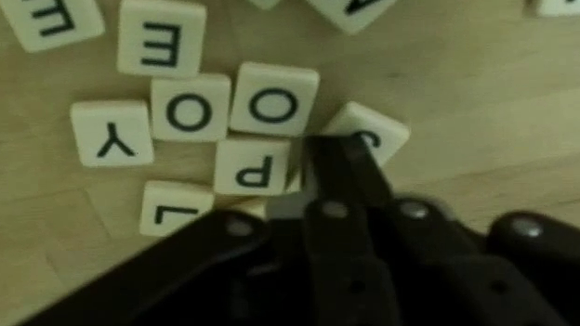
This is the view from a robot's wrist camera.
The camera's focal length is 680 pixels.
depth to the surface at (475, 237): 135mm
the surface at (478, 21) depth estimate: 156mm
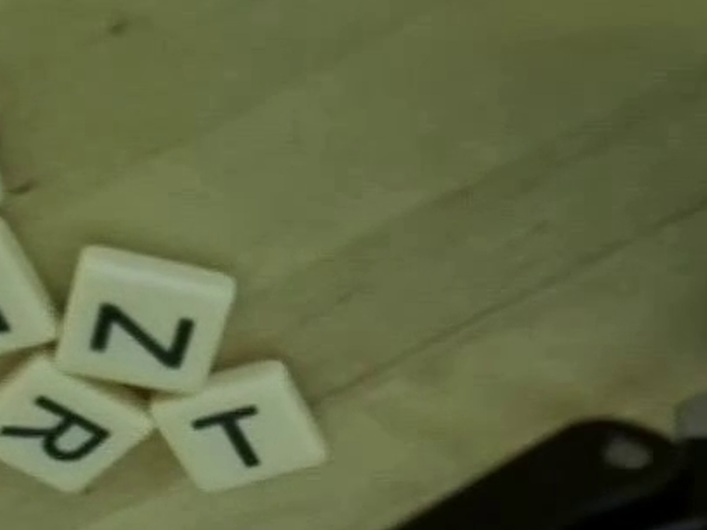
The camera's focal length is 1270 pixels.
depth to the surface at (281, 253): 162mm
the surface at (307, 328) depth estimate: 171mm
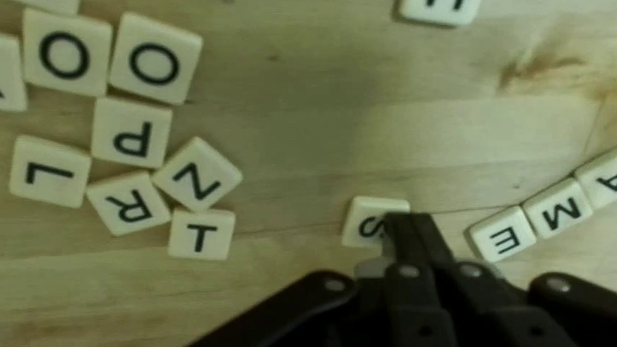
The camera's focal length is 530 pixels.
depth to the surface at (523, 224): 176mm
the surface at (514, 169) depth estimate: 167mm
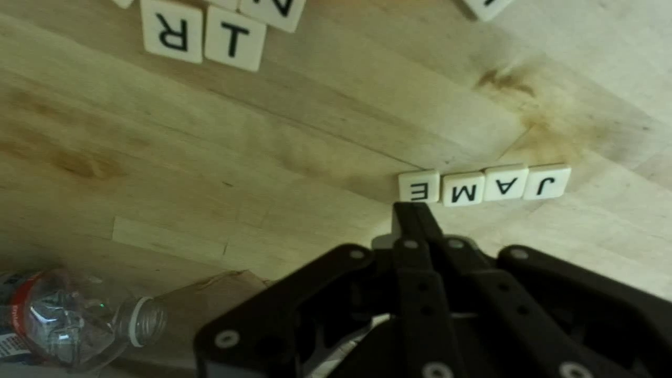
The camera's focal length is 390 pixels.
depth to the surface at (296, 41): 133mm
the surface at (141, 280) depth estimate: 243mm
